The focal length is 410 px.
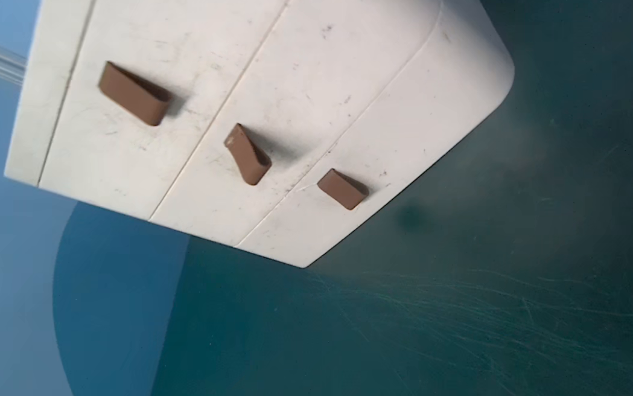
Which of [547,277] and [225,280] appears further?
[225,280]

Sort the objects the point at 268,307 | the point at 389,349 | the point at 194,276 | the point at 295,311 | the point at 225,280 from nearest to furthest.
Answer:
the point at 389,349, the point at 295,311, the point at 268,307, the point at 225,280, the point at 194,276

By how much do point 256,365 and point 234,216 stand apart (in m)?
0.178

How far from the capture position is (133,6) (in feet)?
0.674

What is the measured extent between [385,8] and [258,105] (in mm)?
89

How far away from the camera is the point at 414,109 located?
25.5cm

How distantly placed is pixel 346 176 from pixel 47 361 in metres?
0.659

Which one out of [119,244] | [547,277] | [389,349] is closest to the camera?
[547,277]

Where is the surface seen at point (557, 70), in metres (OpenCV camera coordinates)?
(0.143, -0.070, 0.233)

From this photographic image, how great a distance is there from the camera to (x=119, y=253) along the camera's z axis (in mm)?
793

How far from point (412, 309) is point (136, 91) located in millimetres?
208

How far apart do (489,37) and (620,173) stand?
11.1 centimetres

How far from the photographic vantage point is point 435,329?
0.248 m

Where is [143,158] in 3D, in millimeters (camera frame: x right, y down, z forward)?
(-114, -24, 279)

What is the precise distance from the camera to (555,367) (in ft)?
0.603

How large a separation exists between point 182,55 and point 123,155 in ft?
0.291

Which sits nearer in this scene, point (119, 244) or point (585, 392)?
point (585, 392)

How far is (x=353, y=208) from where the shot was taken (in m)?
0.305

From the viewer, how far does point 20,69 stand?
736 millimetres

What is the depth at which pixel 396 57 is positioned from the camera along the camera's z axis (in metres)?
0.230

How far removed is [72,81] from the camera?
235 millimetres

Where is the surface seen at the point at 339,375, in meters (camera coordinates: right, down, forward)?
(0.019, 0.128, 0.310)

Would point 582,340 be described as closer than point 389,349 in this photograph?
Yes
